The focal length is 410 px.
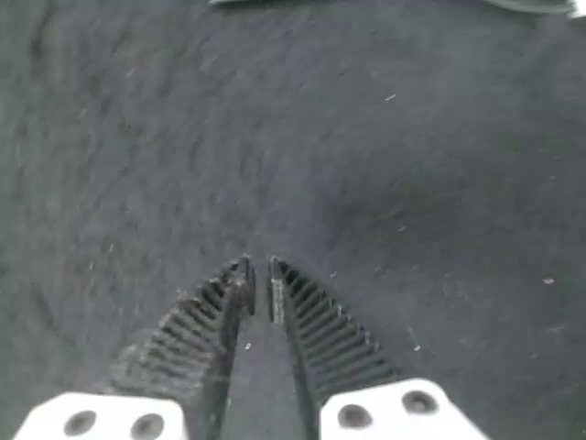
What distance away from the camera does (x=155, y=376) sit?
0.271 ft

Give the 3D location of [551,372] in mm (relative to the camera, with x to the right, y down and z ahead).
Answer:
(108, 65, 170)

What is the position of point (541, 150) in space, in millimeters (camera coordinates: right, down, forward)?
(95, -24, 157)

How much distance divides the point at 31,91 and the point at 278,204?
100 mm

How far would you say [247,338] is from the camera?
0.169m

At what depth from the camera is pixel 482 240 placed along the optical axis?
6.39 inches

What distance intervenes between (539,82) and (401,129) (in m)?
0.053

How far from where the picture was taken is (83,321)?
0.168 meters

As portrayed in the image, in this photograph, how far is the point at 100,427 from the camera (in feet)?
0.231

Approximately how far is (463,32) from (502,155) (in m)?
0.047

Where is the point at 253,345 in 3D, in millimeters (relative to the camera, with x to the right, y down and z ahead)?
(-14, 53, 169)

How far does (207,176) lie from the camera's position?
6.23 inches

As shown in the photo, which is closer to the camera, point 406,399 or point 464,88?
point 406,399

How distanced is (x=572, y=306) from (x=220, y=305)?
148mm

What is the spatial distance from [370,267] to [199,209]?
7.0 centimetres

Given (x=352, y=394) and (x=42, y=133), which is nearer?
(x=352, y=394)

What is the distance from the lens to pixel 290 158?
0.157 metres

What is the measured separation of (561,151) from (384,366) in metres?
0.123

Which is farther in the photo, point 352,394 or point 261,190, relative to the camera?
point 261,190

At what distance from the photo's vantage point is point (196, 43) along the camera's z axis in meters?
0.150

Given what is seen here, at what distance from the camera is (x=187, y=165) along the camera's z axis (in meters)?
0.158
